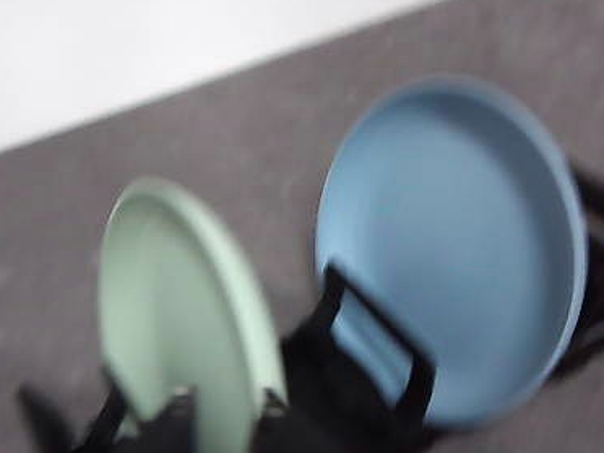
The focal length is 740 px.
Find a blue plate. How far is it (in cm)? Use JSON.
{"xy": [450, 213], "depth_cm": 45.9}
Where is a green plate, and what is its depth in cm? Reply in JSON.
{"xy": [184, 310], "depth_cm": 42.2}
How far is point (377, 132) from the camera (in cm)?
48.4
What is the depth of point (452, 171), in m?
0.46
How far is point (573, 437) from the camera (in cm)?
45.0
